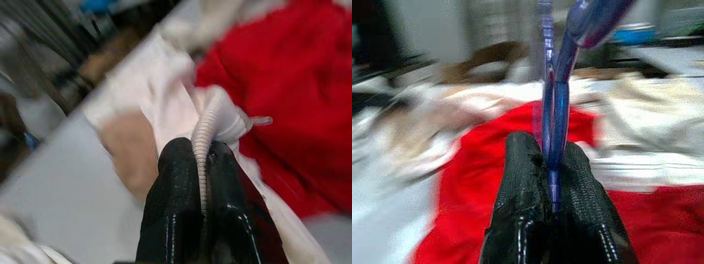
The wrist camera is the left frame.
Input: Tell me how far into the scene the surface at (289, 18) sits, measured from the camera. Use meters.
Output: About 0.226 m
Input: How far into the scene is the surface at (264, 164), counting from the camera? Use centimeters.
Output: About 18.8 cm
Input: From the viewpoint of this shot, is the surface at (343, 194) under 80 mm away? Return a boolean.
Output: False
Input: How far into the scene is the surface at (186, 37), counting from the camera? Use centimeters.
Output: About 37.8 cm
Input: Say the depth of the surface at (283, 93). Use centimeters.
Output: About 17.3 cm
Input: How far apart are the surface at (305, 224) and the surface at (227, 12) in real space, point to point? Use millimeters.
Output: About 290 mm
